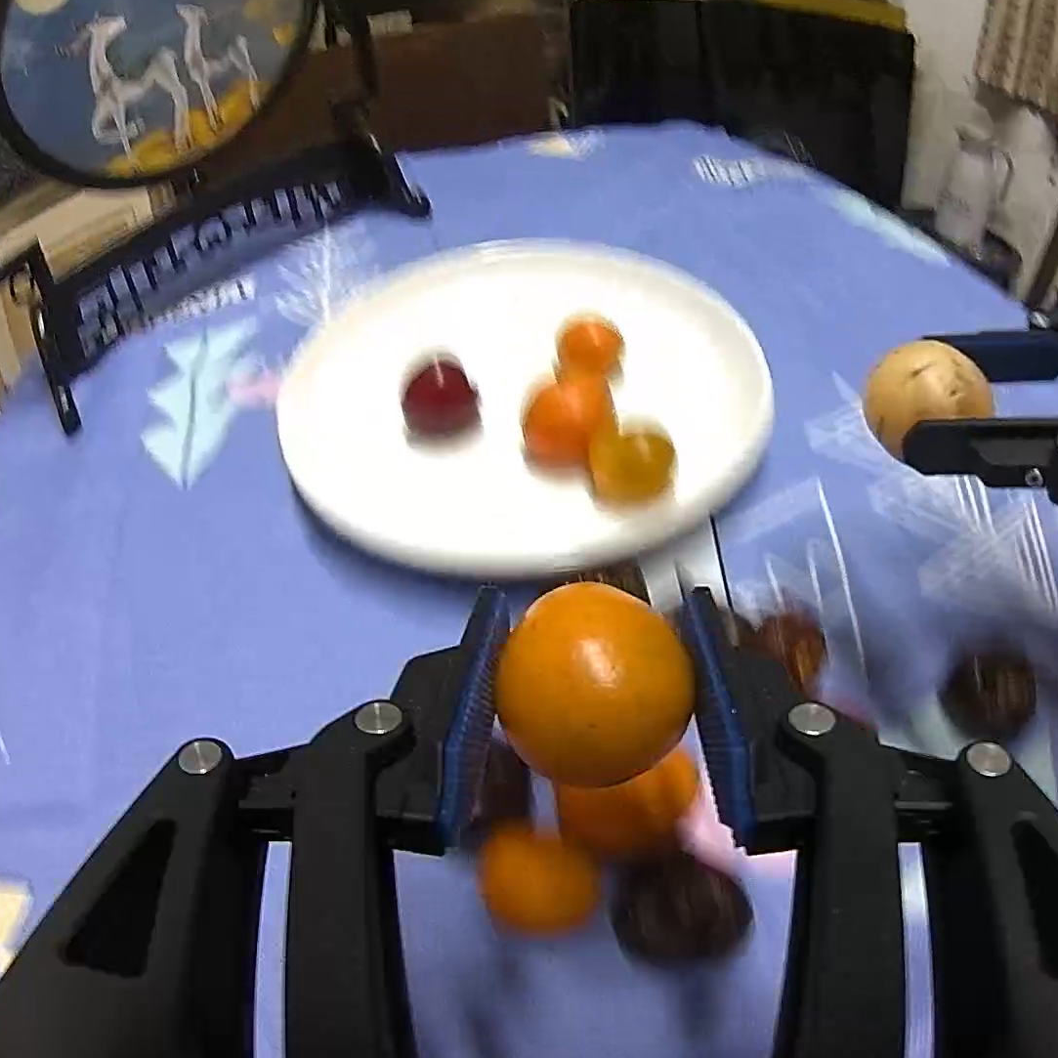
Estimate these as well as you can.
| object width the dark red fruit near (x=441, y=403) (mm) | 36 |
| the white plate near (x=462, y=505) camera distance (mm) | 270 |
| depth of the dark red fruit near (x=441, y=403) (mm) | 279 |
